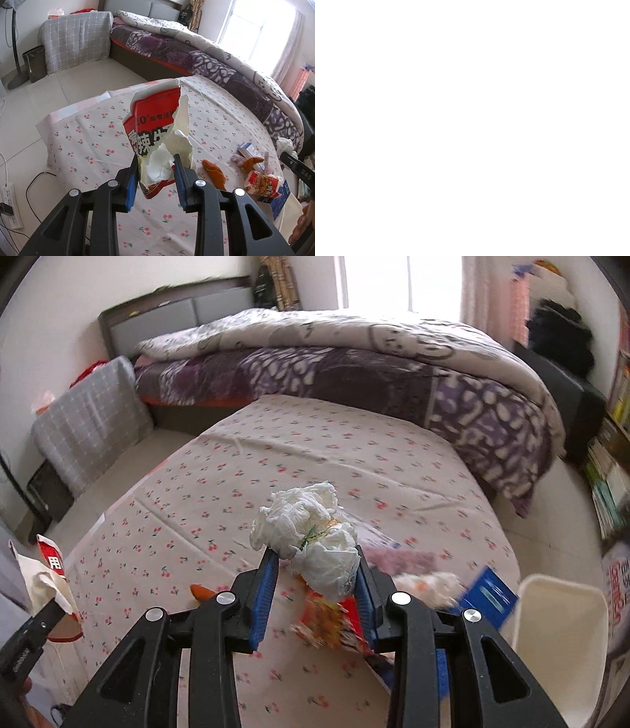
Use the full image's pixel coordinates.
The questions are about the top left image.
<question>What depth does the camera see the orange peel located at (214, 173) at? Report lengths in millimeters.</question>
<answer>roughly 234 millimeters</answer>
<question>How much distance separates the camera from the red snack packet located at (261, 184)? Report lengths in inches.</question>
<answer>roughly 7.8 inches</answer>
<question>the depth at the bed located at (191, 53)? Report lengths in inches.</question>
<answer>roughly 24.9 inches</answer>
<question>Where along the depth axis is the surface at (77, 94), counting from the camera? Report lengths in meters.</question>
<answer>roughly 0.716 meters</answer>
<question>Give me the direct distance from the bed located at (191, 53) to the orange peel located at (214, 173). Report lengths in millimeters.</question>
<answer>roughly 647 millimeters</answer>
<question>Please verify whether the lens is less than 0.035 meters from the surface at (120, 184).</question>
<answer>no</answer>
